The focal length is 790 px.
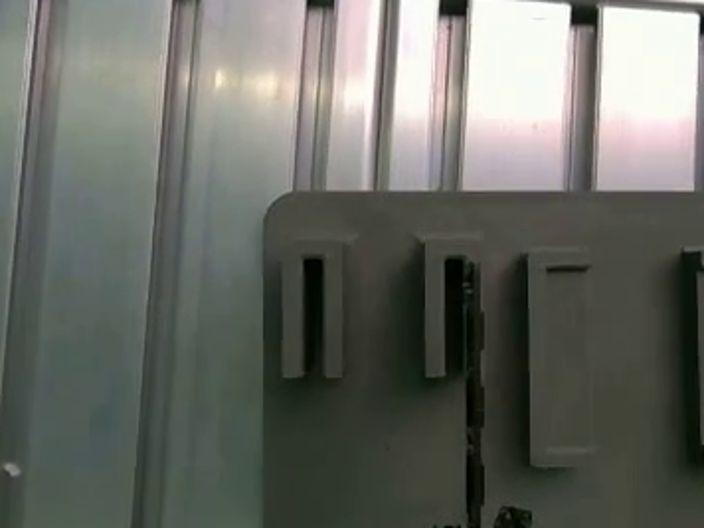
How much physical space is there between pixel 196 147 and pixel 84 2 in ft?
0.178

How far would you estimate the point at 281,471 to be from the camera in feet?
0.736

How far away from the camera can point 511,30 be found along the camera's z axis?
227 mm

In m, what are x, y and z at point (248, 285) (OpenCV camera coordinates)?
(-0.029, 0.006, 0.229)

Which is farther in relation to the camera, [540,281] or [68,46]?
[68,46]

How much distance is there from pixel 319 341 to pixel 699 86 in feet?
0.449

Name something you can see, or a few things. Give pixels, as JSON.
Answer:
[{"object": "stick", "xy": [473, 390]}]

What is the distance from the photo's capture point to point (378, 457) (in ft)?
0.731

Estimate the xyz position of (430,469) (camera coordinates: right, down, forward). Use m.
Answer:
(0.022, 0.058, 0.222)

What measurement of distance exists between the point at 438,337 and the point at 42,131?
129 millimetres

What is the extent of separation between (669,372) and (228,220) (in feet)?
0.438

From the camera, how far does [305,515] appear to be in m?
0.224

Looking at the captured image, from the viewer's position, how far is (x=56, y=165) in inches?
9.15

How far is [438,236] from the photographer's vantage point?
217 mm

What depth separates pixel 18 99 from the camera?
0.765 ft

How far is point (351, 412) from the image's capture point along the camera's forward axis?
0.223m
